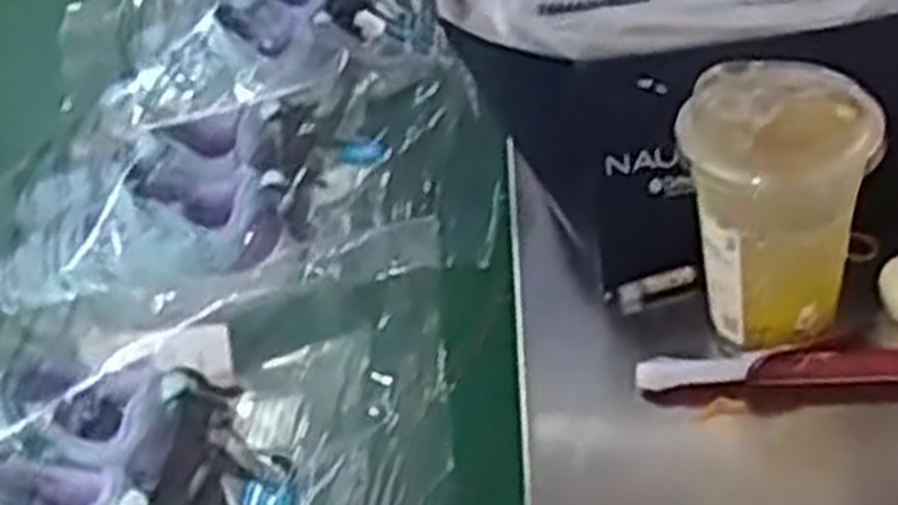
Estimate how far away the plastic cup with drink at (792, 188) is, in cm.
57.5
